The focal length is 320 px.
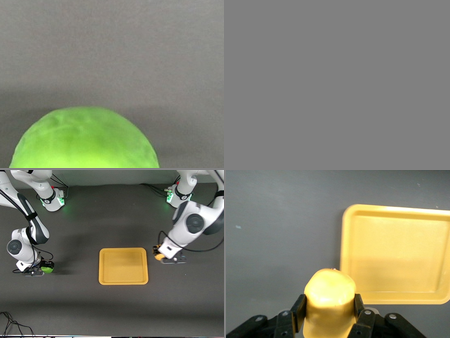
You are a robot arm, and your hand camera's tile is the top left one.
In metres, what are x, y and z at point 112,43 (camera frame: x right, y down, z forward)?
(0.000, -0.027, 0.215)

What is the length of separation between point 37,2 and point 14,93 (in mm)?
64

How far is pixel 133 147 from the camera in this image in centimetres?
13.1

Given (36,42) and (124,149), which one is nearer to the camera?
(124,149)

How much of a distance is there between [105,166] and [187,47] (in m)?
0.126

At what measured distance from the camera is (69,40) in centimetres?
21.3

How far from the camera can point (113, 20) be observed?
0.698 ft

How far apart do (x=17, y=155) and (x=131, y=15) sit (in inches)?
4.86

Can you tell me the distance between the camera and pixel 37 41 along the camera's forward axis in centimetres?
21.1

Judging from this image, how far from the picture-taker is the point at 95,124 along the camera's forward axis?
0.435 feet

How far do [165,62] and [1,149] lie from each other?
0.130 metres

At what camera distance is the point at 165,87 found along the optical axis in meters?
0.222

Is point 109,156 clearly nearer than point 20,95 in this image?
Yes

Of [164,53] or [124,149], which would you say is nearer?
[124,149]

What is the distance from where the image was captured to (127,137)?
5.26 inches

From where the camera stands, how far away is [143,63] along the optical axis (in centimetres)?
21.9

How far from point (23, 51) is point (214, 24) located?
0.132 metres

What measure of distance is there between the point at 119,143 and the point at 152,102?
99 mm

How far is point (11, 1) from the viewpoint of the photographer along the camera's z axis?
20.6 centimetres

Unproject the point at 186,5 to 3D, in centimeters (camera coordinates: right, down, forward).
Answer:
(5.0, -5.3, 21.5)

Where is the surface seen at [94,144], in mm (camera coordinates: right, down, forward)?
(-7, 24, 124)
